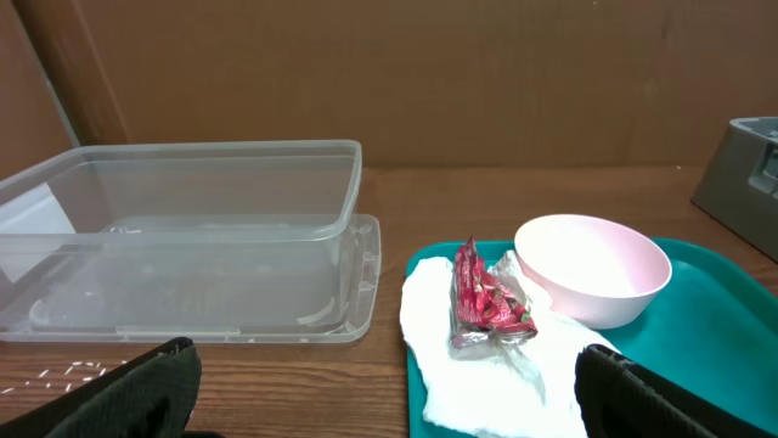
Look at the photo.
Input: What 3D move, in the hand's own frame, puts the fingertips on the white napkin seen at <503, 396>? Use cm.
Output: Right 7.4 centimetres; down 14.2 centimetres; forward 10.8 centimetres.
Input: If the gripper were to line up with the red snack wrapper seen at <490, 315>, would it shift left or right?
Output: Right.
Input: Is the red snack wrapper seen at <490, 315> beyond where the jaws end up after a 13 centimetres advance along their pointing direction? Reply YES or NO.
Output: YES.
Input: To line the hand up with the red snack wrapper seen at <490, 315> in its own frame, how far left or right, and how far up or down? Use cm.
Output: Right 7.7 centimetres; down 12.6 centimetres.
